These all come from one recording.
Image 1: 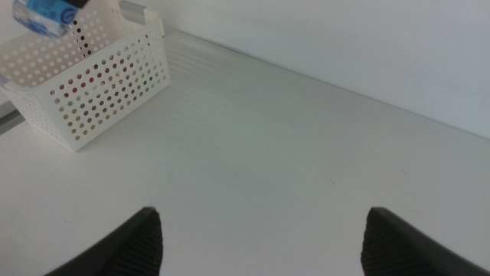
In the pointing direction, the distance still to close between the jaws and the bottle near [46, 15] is 13.3 inches.
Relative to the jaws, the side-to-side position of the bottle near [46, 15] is 9.6 inches left.
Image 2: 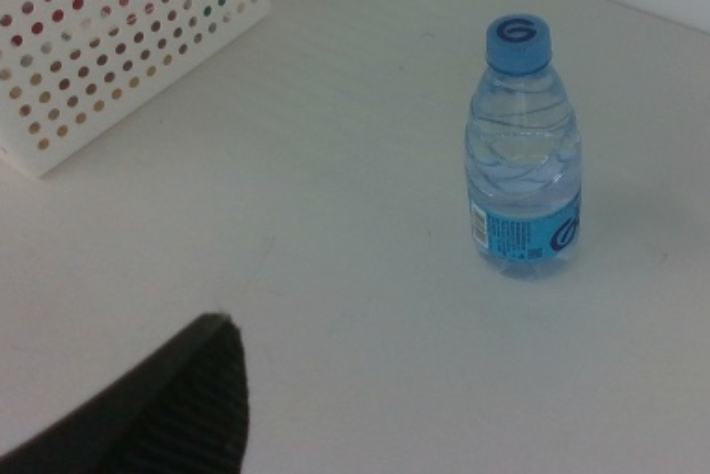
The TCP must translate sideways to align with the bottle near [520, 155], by 1.2 inches right.
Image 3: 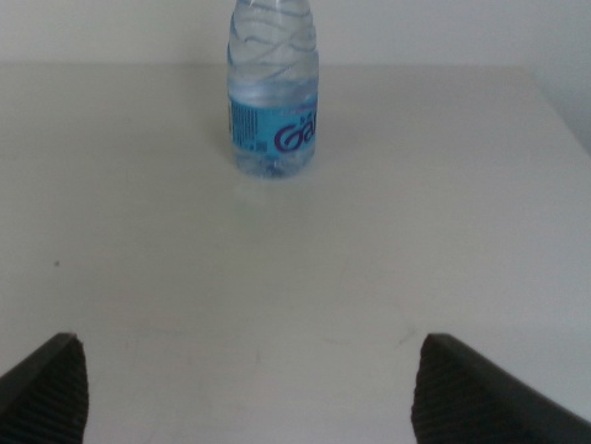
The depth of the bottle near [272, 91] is 15.4 inches.
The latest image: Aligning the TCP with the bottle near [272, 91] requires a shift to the right.
